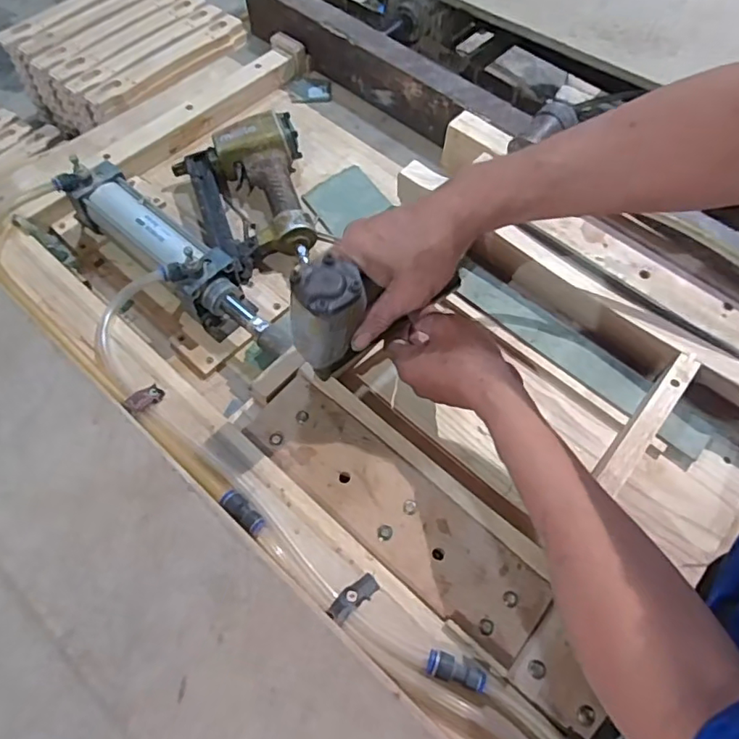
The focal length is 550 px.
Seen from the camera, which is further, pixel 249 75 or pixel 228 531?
pixel 249 75

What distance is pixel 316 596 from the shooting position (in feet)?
1.35

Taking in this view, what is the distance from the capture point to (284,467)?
48.1 centimetres

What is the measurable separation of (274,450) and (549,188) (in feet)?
1.00

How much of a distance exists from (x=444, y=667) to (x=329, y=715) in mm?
102

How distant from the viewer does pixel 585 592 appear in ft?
1.11

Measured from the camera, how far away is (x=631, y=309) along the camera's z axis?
1.890 ft

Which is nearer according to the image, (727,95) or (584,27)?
(727,95)

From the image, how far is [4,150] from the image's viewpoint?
1.55 meters

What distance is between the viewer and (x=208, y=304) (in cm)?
58.2

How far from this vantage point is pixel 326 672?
1.097 ft

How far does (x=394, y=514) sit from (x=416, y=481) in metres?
0.03

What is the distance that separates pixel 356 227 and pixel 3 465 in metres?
0.30

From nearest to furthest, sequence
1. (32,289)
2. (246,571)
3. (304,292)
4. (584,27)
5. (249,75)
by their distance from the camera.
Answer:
(246,571) < (304,292) < (32,289) < (584,27) < (249,75)

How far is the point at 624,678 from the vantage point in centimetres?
30.9

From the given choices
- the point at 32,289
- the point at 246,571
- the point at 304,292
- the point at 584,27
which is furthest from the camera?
the point at 584,27

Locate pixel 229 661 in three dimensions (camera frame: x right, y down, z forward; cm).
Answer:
(-8.4, 17.4, 33.5)

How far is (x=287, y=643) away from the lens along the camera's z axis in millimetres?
341

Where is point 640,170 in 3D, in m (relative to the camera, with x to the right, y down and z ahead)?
(0.179, -0.131, 0.360)

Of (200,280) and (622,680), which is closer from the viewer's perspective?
(622,680)

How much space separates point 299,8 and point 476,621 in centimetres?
82.9

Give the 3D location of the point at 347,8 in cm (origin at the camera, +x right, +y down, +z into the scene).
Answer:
(-3.5, -59.5, 89.4)

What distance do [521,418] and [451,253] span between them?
132 mm
